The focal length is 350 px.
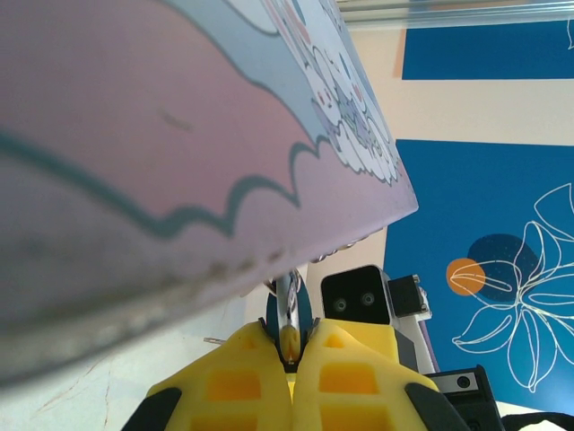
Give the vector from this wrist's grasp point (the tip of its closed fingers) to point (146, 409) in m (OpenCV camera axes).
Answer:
(-0.025, -0.003, -0.036)

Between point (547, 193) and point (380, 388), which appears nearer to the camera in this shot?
point (380, 388)

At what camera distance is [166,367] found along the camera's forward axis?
0.746 ft

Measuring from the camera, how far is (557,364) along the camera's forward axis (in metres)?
0.537

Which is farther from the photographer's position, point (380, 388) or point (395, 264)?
point (395, 264)

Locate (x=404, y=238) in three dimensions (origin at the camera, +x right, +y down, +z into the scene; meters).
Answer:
(0.205, 0.041, 0.615)

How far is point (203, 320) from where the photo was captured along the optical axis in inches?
10.57

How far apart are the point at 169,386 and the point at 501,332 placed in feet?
2.092

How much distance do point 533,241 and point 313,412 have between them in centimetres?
63.9

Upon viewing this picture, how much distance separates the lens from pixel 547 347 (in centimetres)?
54.2

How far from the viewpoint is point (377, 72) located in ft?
2.144

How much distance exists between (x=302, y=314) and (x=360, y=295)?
141 millimetres

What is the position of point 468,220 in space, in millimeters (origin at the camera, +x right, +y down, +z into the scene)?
(305, 9, 590)

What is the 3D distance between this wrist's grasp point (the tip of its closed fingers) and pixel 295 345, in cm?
1.6

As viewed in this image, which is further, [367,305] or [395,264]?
[395,264]

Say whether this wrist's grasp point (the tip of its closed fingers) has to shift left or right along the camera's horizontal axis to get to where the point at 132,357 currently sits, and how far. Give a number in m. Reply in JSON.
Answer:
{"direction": "left", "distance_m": 0.088}

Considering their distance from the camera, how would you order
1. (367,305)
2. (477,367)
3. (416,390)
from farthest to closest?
1. (367,305)
2. (477,367)
3. (416,390)

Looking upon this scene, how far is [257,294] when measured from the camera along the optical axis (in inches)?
14.93

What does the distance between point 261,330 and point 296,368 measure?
0.058 feet

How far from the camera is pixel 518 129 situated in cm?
58.2

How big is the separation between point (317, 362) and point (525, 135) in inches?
25.95

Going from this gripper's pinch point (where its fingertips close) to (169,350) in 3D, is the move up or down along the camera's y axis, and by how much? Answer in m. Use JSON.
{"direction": "down", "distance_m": 0.053}

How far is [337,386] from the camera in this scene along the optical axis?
70 mm

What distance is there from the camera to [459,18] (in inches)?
24.17

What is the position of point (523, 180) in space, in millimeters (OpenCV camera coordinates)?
(387, -57, 574)

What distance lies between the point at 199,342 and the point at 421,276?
1.469 ft

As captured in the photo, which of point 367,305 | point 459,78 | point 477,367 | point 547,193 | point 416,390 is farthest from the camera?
point 459,78
